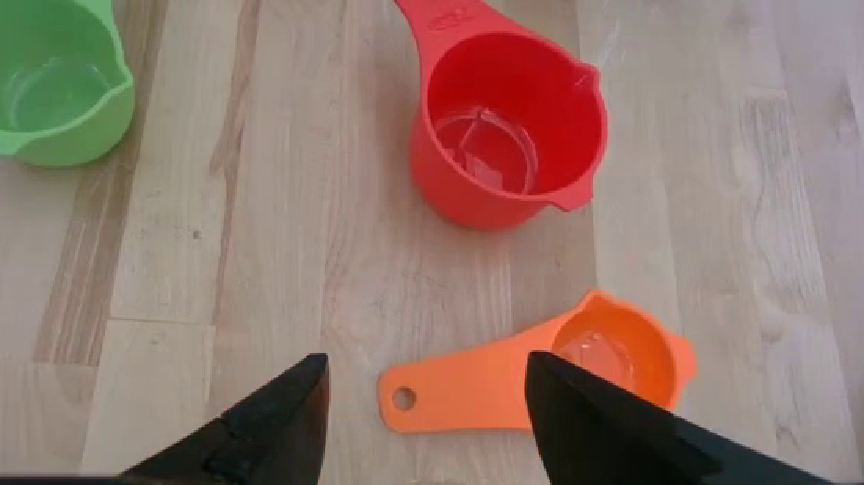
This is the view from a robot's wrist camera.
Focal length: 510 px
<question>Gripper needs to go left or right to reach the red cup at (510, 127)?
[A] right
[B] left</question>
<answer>A</answer>
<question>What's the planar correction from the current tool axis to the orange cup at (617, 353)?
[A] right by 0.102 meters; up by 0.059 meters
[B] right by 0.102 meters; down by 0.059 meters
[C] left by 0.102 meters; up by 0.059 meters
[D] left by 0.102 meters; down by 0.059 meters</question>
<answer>B</answer>
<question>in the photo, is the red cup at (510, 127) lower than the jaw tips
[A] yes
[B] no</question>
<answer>B</answer>
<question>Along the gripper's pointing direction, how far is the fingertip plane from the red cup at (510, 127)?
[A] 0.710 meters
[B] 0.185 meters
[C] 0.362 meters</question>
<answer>B</answer>
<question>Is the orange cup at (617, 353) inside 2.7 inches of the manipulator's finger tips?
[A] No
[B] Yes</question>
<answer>A</answer>
